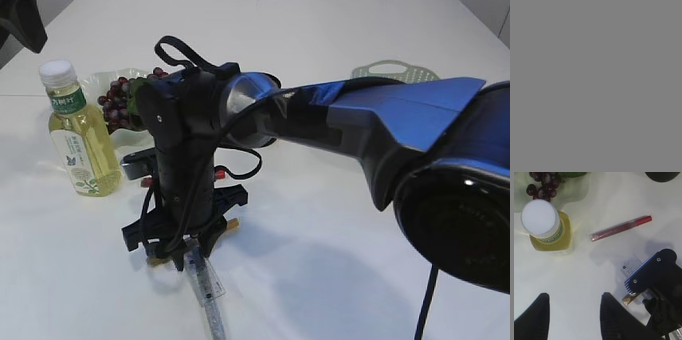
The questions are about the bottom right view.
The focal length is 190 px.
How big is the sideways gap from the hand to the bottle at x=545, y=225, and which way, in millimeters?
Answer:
31 millimeters left, approximately.
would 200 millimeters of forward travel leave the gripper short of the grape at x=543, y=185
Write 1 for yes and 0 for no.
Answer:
1
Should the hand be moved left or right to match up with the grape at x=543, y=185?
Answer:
Easy: left.
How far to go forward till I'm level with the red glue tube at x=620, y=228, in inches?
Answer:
Roughly 11.2 inches.
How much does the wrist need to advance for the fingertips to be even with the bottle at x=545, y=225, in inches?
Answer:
The bottle at x=545, y=225: 3.7 inches.
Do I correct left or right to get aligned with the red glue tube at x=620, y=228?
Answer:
Confirmed: right.
